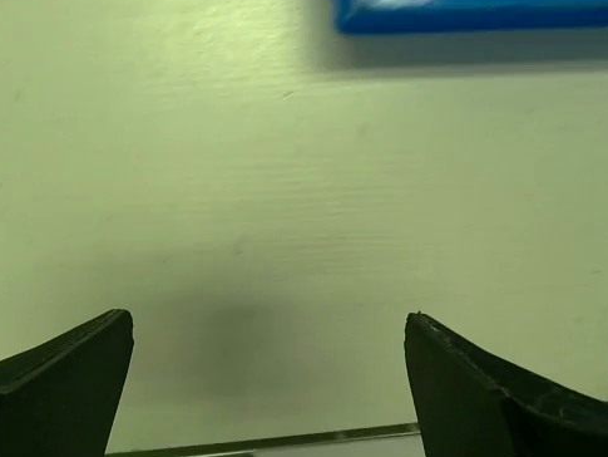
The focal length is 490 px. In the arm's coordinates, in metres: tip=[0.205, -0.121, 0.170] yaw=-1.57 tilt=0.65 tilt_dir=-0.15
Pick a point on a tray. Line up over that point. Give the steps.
Tray: pixel (507, 5)
Going straight down, the gripper lands at: (248, 232)
Gap right in the image ≈ 0.127 m
Gap up in the image ≈ 0.120 m
Image right, in the arm's axes = (cos(yaw), sin(yaw)) = (cos(-1.57), sin(-1.57)) = (0.001, -1.000)
Image up, in the arm's axes = (-sin(yaw), cos(yaw)) = (1.000, 0.001)
Move = gap right × image right + gap up × image up = 0.127 × (0.001, -1.000) + 0.120 × (1.000, 0.001) = (0.120, -0.127) m
New position = tip + move = (0.205, -0.121) + (0.120, -0.127) = (0.325, -0.248) m
Length of the move = √(0.120² + (-0.127)²) = 0.175 m
Lined up already (within 0.02 m)? 0.175 ≥ 0.02, so no
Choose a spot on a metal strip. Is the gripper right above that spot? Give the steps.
Metal strip: pixel (267, 440)
Going straight down, the gripper lands at: (248, 232)
Gap right in the image ≈ 0.011 m
Gap up in the image ≈ -0.148 m
Image right, in the arm's axes = (cos(yaw), sin(yaw)) = (cos(-1.57), sin(-1.57)) = (0.001, -1.000)
Image up, in the arm's axes = (-sin(yaw), cos(yaw)) = (1.000, 0.001)
Move = gap right × image right + gap up × image up = 0.011 × (0.001, -1.000) + (-0.148) × (1.000, 0.001) = (-0.148, -0.011) m
New position = tip + move = (0.205, -0.121) + (-0.148, -0.011) = (0.057, -0.132) m
Length of the move = √((-0.148)² + (-0.011)²) = 0.148 m
Lined up (within 0.02 m)? 0.148 ≥ 0.02, so no
